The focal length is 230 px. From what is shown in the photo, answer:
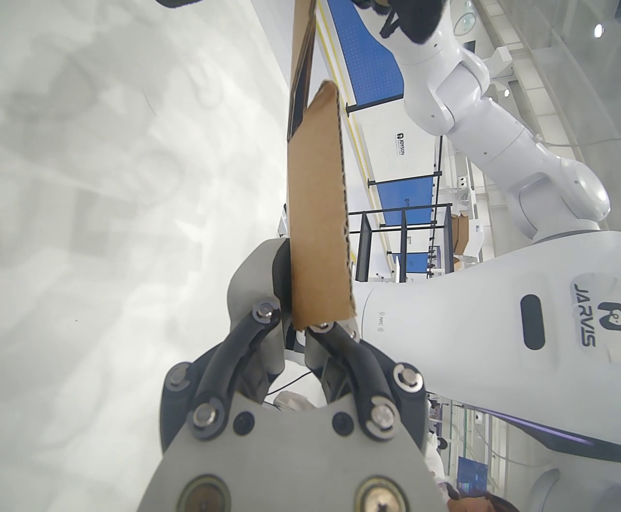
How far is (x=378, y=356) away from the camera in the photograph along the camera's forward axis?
0.080 meters

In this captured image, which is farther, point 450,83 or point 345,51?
point 345,51

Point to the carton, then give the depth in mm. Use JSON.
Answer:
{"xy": [318, 218], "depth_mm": 91}

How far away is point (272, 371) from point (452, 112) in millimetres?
430

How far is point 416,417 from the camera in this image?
6.1 cm

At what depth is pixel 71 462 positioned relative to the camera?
17.0cm

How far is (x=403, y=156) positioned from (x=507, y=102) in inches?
121.20

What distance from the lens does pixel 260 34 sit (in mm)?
423

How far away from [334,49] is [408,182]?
197.1cm

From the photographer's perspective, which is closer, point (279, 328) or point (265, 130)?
point (279, 328)

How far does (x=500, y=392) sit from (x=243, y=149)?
518mm

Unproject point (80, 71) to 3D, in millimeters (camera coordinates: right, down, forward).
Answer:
(-189, -165, 181)

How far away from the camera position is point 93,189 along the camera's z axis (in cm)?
19.8

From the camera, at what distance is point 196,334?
302 millimetres

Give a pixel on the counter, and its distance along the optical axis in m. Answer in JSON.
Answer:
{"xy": [122, 194], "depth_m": 0.220}

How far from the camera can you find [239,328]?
0.083 meters

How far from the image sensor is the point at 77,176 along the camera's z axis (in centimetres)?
18.6

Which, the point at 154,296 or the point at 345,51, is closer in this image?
the point at 154,296

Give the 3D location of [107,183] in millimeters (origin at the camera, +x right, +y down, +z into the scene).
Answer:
(-176, -71, 208)
